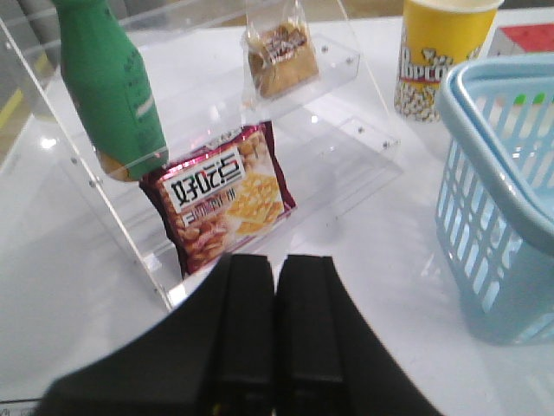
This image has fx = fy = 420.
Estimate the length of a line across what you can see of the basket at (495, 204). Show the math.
Physical span ≈ 25.6 cm
Opposite edges: (494, 58), (494, 341)
Apparent span = 341 − 58 = 283 px
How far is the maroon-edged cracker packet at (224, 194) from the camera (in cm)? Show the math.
Physical span ≈ 13.5 cm
Opposite edges: (165, 225), (279, 166)
Apparent span = √((279 − 165)² + (225 − 166)²) = 128 px
Distance = focal length × physical span / apparent span = 420 × 13.5 / 128 = 44.3 cm
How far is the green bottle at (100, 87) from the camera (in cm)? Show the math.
Physical span ≈ 6.3 cm
Opposite edges: (72, 97), (146, 73)
Apparent span = √((146 − 72)² + (97 − 73)²) = 78 px
Distance = focal length × physical span / apparent span = 420 × 6.3 / 78 = 33.9 cm
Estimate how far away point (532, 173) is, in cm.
48.0
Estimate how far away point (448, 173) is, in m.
0.415
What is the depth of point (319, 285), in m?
0.099
